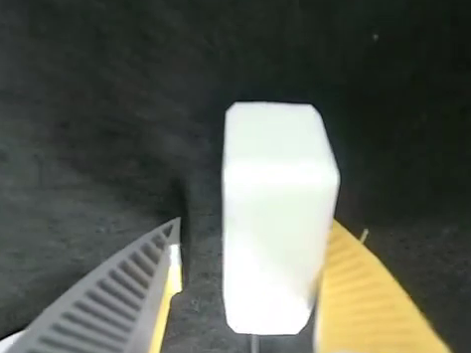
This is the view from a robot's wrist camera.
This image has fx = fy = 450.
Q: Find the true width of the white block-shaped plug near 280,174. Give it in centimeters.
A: 2.1 centimeters
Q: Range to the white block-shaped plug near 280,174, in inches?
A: 3.2 inches
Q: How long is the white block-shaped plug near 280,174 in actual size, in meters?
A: 0.054 meters
